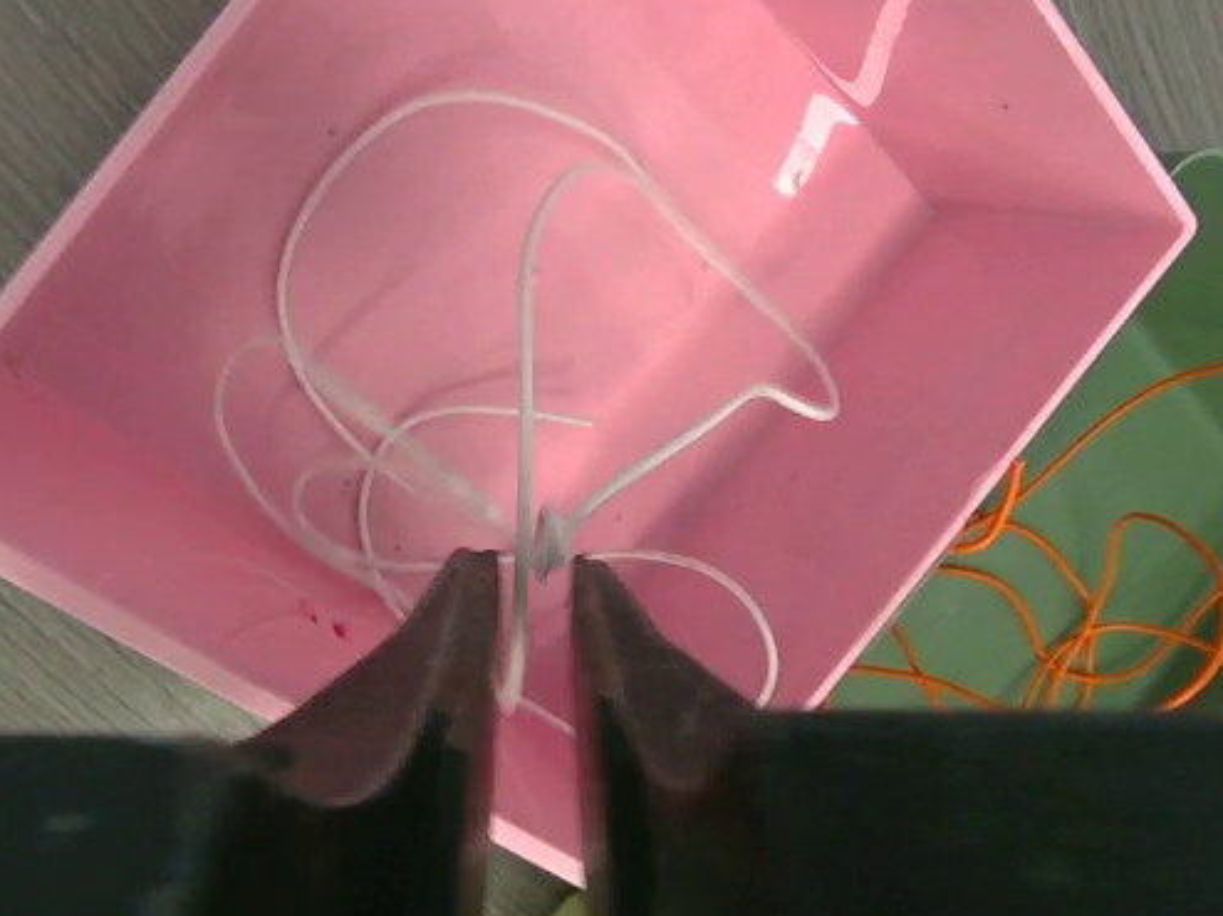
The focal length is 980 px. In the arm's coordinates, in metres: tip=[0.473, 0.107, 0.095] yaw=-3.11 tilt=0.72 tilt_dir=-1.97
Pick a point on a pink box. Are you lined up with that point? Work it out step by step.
Pink box: at (818, 40)
Going straight down, the gripper lands at: (423, 468)
Error right in the image ≈ 0.086 m
Error up in the image ≈ 0.091 m
Image right, in the arm's axes = (cos(yaw), sin(yaw)) = (cos(-3.11), sin(-3.11)) = (-1.000, -0.032)
Image up, in the arm's axes = (-sin(yaw), cos(yaw)) = (0.032, -1.000)
Move = error right × image right + error up × image up = 0.086 × (-1.000, -0.032) + 0.091 × (0.032, -1.000) = (-0.083, -0.094) m
New position = tip + move = (0.473, 0.107) + (-0.083, -0.094) = (0.390, 0.013) m
Length of the move = √((-0.083)² + (-0.094)²) = 0.125 m
Lined up (within 0.02 m)? 0.125 ≥ 0.02, so no
